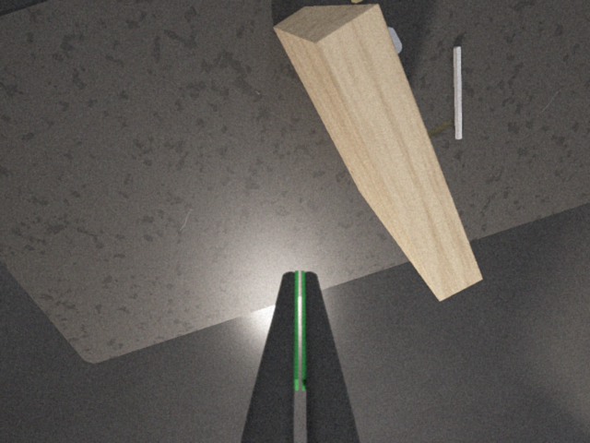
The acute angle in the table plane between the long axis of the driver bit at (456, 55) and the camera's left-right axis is 77°.
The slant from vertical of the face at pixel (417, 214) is 90°.
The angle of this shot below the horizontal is 60°.
